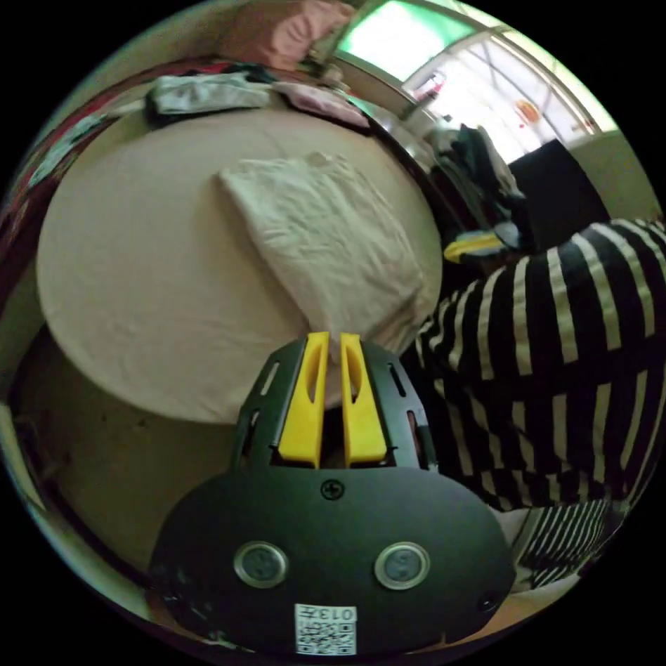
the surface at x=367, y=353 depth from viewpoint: 0.103m.
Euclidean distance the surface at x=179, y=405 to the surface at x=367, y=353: 0.204m.
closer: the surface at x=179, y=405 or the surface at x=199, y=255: The surface at x=179, y=405.
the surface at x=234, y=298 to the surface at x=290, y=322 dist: 0.074m.
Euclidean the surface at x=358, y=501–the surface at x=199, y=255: 0.271m.
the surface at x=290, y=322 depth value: 0.242m.
